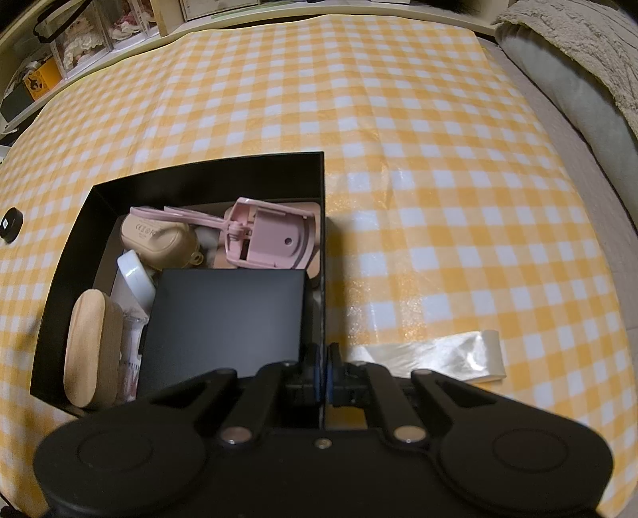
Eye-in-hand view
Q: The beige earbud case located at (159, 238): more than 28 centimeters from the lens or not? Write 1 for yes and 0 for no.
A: 0
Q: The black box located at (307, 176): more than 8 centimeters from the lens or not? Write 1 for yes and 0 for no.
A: 1
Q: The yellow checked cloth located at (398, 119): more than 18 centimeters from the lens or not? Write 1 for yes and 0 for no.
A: 1
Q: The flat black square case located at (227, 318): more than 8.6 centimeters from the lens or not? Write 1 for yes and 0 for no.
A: 1
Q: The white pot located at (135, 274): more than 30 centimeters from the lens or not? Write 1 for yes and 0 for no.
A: 0
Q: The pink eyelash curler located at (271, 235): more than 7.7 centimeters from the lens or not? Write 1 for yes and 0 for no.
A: 1
